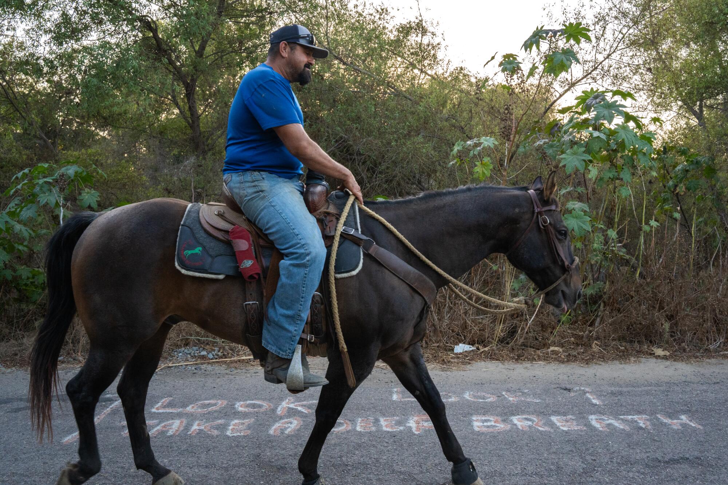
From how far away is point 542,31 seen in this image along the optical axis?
18.3 ft

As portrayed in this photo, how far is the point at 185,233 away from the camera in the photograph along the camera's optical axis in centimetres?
308

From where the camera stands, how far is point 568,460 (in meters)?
3.56

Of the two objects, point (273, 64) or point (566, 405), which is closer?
point (273, 64)

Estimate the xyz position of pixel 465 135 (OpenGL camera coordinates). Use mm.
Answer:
(1550, 1648, -8281)

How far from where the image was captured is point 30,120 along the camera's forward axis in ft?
33.4

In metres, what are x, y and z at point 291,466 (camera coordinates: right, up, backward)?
(-0.48, -1.47, -3.54)

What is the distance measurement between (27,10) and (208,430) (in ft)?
25.9

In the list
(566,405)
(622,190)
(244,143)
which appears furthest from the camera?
(622,190)

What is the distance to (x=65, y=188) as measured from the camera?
6.27m

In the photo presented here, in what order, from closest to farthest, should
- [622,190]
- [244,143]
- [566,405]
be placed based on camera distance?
[244,143]
[566,405]
[622,190]

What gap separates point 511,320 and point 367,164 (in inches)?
140

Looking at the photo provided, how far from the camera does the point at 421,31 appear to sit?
8.78 m

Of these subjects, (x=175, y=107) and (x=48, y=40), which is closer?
(x=48, y=40)

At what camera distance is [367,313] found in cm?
301

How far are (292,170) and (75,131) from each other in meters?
9.53

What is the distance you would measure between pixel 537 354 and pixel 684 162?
11.3ft

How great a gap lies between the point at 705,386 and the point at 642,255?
80.4 inches

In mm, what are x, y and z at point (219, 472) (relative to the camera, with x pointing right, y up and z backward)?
(-917, -1460, -3420)

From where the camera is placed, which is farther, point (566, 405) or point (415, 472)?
point (566, 405)

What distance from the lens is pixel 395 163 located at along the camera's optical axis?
28.1 ft

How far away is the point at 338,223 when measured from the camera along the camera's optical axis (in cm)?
308

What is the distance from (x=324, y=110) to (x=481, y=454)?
6.48 m
